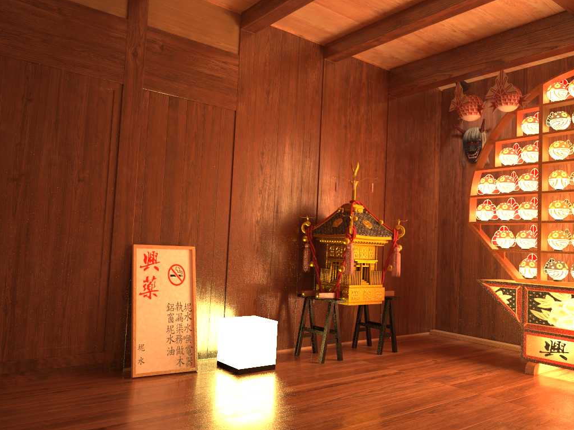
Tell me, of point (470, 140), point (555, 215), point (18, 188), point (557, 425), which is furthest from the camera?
point (470, 140)

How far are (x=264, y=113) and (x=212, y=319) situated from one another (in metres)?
1.58

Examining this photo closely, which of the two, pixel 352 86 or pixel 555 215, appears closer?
pixel 555 215

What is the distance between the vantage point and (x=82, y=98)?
3.09 metres

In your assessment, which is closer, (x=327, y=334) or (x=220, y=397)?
(x=220, y=397)

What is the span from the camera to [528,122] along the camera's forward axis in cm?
369

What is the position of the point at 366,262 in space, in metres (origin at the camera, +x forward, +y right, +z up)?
(3.78, 0.61, -0.36)

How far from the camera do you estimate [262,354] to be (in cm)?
326

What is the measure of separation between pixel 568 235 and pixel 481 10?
68.3 inches

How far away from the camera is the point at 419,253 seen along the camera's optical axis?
4877 millimetres

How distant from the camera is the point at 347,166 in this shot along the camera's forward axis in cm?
434

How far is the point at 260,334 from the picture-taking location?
10.7ft

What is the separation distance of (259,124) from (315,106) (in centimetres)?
60

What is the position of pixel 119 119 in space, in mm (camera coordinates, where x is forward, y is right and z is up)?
(3208, -1045, 596)

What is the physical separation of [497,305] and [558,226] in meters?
0.91

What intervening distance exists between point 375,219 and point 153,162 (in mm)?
1710

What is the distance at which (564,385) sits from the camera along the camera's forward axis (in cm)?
310

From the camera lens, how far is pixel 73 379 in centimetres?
296

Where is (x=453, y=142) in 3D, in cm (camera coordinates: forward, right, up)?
(499, 170, 74)

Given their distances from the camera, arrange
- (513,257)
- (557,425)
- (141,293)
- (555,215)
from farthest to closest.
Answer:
(513,257), (555,215), (141,293), (557,425)

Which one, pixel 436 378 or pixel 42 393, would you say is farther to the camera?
pixel 436 378

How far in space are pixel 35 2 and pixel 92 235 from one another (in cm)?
137

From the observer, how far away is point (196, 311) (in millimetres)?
3300
